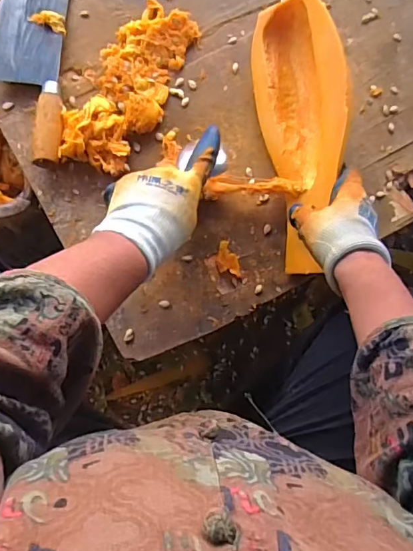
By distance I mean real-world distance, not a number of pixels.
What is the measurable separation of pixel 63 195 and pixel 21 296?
0.267 m

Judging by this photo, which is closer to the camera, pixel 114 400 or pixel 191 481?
pixel 191 481

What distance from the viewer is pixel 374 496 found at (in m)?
0.286

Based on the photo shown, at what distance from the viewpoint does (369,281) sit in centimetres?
40.1

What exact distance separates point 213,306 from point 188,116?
0.237m

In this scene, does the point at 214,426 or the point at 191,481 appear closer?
the point at 191,481

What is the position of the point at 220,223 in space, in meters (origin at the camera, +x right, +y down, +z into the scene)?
(0.017, -0.063, 0.555)

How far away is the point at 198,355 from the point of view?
2.709ft

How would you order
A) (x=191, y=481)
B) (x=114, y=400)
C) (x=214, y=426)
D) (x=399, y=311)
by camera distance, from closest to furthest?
1. (x=191, y=481)
2. (x=214, y=426)
3. (x=399, y=311)
4. (x=114, y=400)

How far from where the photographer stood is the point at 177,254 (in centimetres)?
54.7

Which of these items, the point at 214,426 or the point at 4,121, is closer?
the point at 214,426

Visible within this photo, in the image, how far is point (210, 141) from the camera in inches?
19.29

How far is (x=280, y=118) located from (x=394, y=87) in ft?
0.540

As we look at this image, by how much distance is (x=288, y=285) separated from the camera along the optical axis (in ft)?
1.803

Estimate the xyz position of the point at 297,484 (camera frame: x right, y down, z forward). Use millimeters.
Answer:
(55, 126, 274)

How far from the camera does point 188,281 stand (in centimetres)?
54.3

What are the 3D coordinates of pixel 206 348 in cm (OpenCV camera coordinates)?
(0.0, 13.3, 83.0)

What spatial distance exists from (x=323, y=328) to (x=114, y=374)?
43.3cm

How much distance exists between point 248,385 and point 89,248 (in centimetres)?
51.6

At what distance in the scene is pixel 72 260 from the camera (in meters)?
0.377

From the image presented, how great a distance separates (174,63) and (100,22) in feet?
0.355

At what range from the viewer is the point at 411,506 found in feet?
1.012

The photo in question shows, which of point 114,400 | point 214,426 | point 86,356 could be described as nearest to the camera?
point 214,426
